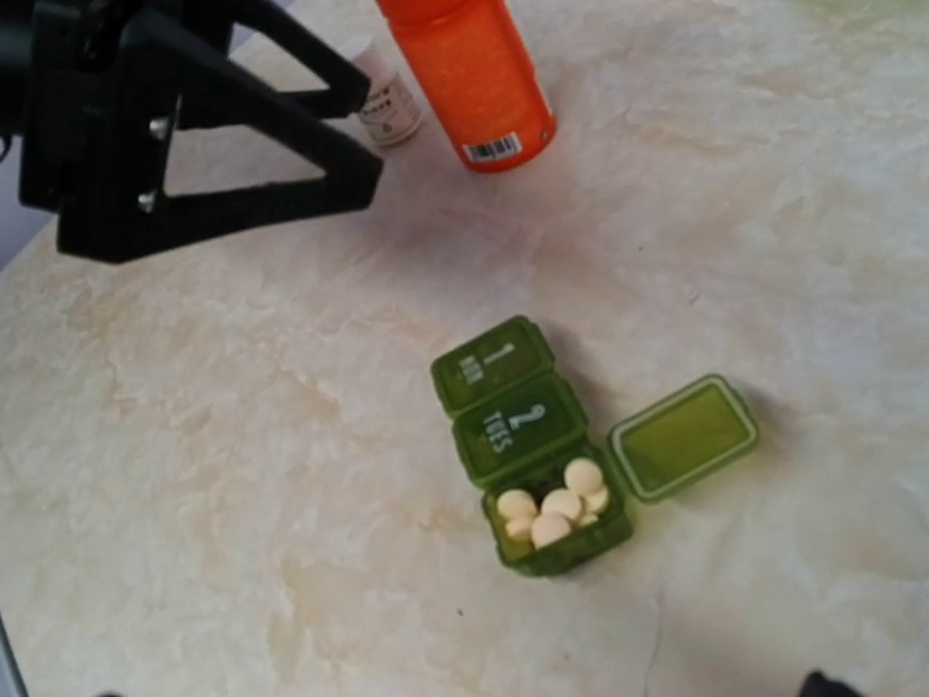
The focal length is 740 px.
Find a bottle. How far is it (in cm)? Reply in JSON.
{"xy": [466, 54], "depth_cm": 31.0}
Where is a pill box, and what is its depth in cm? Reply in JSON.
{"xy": [520, 420], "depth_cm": 23.3}
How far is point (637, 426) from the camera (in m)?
0.219
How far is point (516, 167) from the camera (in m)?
0.358
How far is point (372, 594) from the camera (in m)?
0.245
